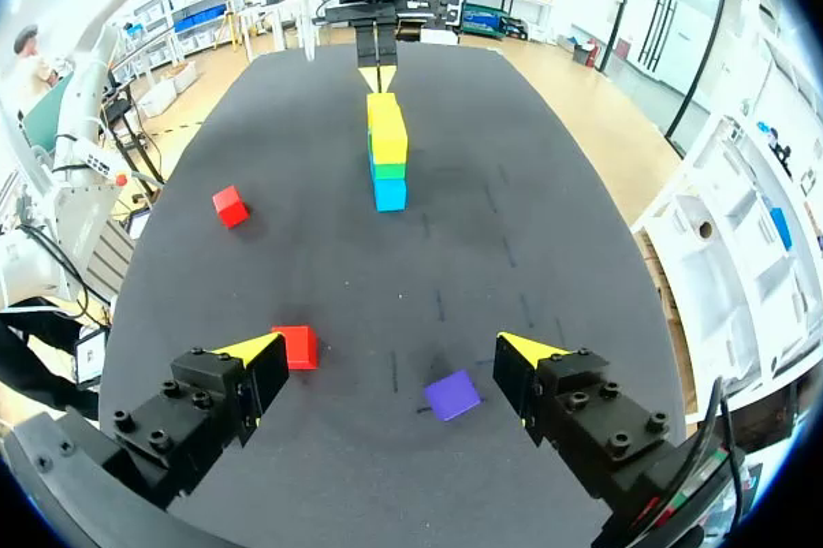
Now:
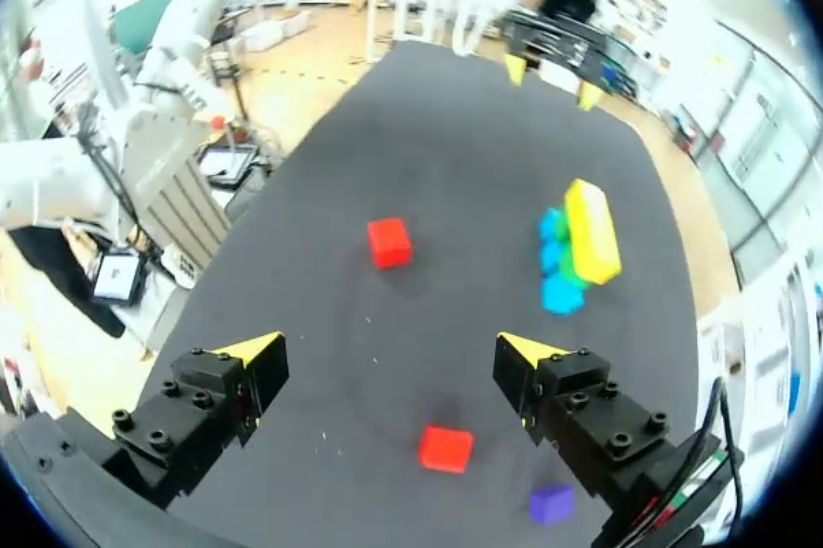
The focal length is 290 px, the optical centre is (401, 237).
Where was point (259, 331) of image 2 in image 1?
[159, 304]
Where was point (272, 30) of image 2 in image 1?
[165, 90]
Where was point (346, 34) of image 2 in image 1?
[232, 71]
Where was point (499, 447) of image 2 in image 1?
[359, 346]
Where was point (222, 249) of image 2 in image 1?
[132, 260]
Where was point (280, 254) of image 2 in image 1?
[167, 246]
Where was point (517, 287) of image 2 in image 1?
[346, 204]
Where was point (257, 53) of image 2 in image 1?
[157, 117]
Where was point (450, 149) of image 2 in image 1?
[285, 126]
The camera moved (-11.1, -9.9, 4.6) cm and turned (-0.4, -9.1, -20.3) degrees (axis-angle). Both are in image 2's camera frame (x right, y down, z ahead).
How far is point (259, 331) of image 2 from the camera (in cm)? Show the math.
Same point in image 1: (159, 304)
Lens distortion: too large to triangulate
Depth by eye ≈ 22.0 cm
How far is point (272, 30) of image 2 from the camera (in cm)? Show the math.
Same point in image 1: (165, 90)
Lens distortion: too large to triangulate
Depth by eye ≈ 219.2 cm
